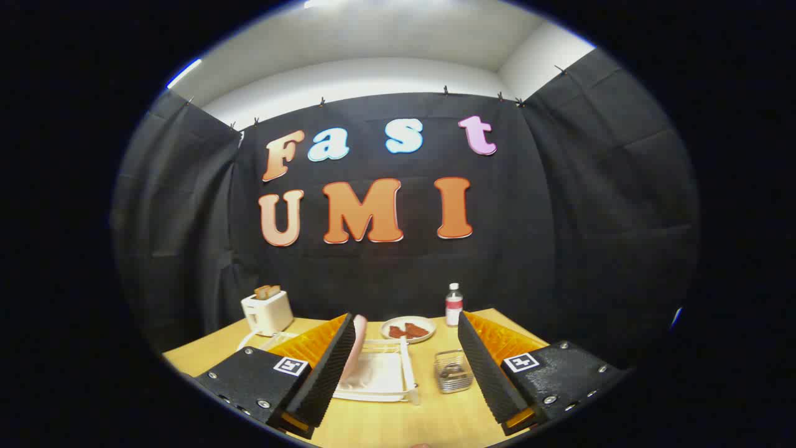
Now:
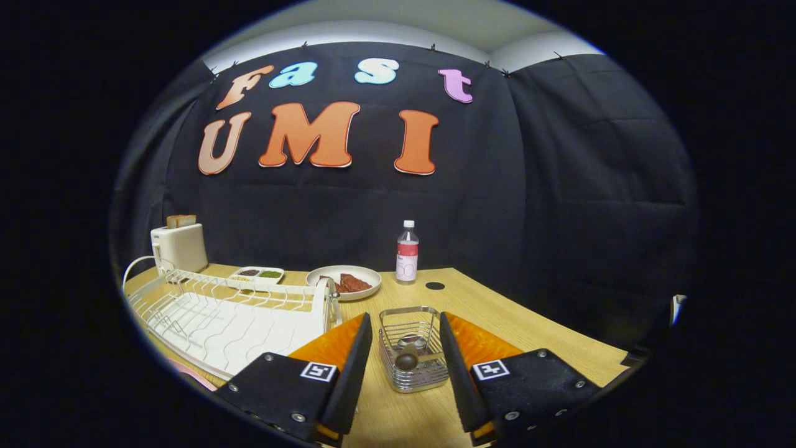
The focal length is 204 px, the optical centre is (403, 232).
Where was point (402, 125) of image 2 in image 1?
[438, 194]
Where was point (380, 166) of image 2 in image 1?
[426, 235]
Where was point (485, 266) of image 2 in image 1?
[522, 303]
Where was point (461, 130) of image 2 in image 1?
[490, 186]
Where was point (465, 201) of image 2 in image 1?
[500, 253]
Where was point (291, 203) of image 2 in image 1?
[359, 271]
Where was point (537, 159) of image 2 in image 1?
[561, 200]
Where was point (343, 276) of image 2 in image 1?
[407, 325]
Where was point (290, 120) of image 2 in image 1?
[342, 200]
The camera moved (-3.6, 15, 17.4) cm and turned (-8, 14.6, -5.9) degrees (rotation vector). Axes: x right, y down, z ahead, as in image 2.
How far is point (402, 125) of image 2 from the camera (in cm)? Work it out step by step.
Match in image 1: (438, 194)
Lens distortion: too large to triangulate
Depth ≈ 64.4 cm
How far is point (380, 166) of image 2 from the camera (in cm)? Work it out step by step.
Match in image 1: (426, 235)
Lens distortion: too large to triangulate
Depth ≈ 64.7 cm
